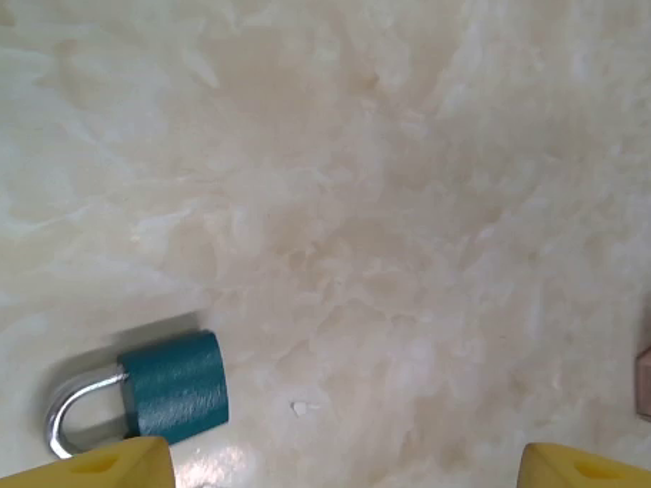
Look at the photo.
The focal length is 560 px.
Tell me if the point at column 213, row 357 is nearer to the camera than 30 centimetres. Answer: yep
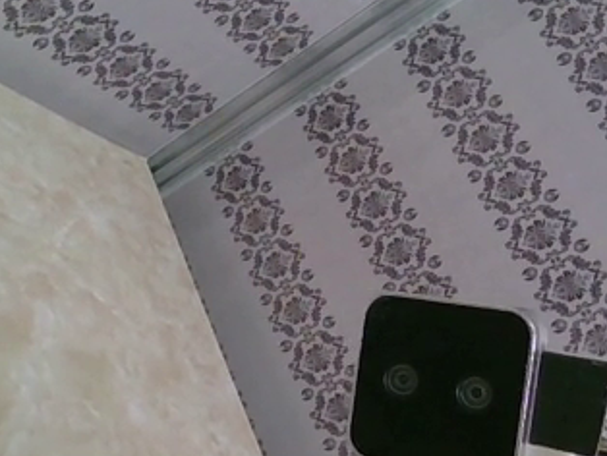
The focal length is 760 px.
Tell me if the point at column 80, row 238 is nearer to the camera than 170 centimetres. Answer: yep
